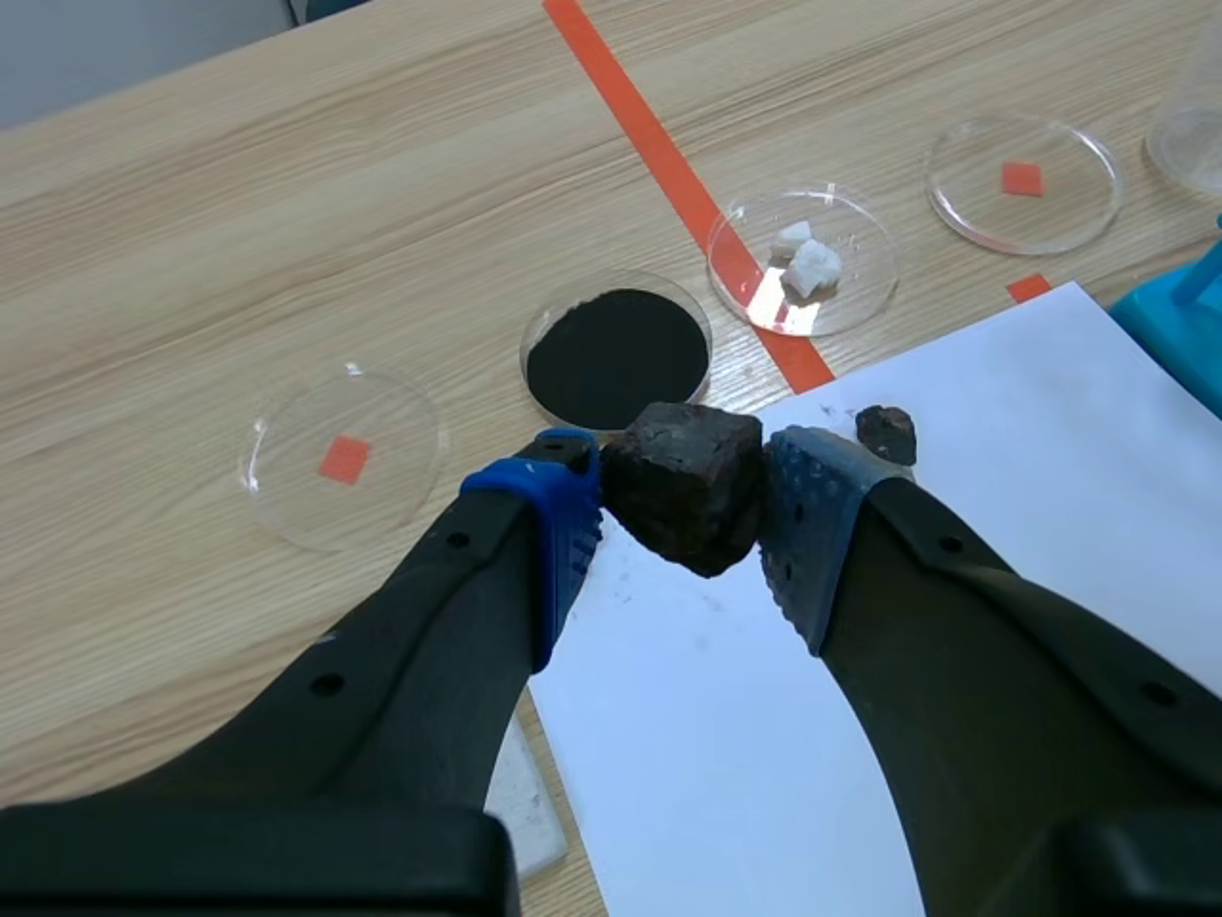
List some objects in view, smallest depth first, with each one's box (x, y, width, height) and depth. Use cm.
- blue plastic object: [460, 428, 141, 244]; 13.1 cm
- white paper sheet: [533, 287, 689, 630]; 27.1 cm
- blue plastic object: [1111, 241, 111, 177]; 31.6 cm
- petri dish: [242, 363, 203, 187]; 34.0 cm
- orange tape: [319, 436, 51, 49]; 34.0 cm
- orange tape: [544, 0, 290, 394]; 34.2 cm
- white chunk: [781, 239, 61, 59]; 34.8 cm
- orange tape: [1008, 273, 44, 31]; 34.9 cm
- black powder: [527, 288, 183, 142]; 34.9 cm
- white chunk: [771, 222, 42, 38]; 35.8 cm
- petri dish: [706, 183, 191, 153]; 36.5 cm
- petri dish: [926, 117, 197, 139]; 37.4 cm

